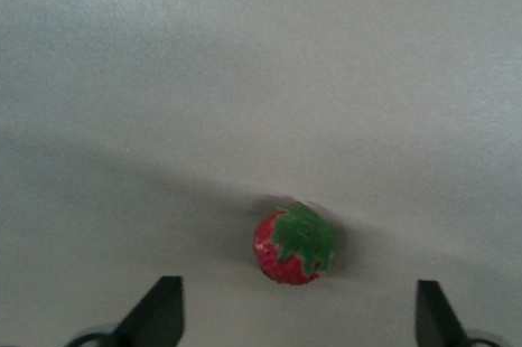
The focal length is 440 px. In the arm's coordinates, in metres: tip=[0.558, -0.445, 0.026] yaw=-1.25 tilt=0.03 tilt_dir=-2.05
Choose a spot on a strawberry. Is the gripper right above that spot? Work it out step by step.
Strawberry: at (295, 242)
Spot straight below the gripper: (302, 277)
Error right in the picture: about -0.001 m
Error up in the picture: about 0.026 m
Picture right, in the arm's axes = (cos(yaw), sin(yaw)) = (cos(-1.25), sin(-1.25)) = (0.315, -0.949)
Picture up, in the arm's axes = (-sin(yaw), cos(yaw)) = (0.949, 0.315)
Move = error right * picture right + error up * picture up = -0.001 * (0.315, -0.949) + 0.026 * (0.949, 0.315) = (0.024, 0.009) m
New position = tip + move = (0.558, -0.445) + (0.024, 0.009) = (0.582, -0.436) m
Length of the move = sqrt(0.024^2 + 0.009^2) = 0.026 m
Lined up (within 0.02 m)? 0.026 >= 0.02, so no
